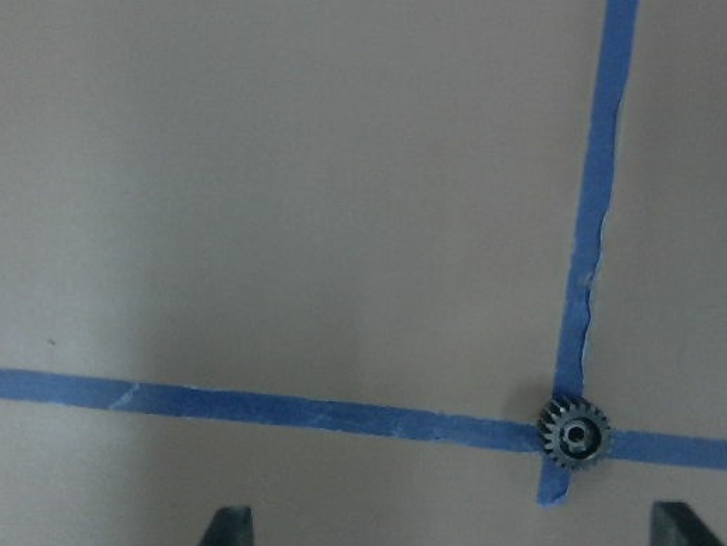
[INFO] camera depth of the gear at (573, 435): 20.2cm
[INFO] sensor-to-surface at (442, 539) distance: 21.1cm
[INFO] depth of the blue tape at (599, 157): 20.2cm
[INFO] depth of the surface at (549, 331): 20.6cm
[INFO] dist the gear at (573, 435) to the surface at (675, 58): 12.3cm
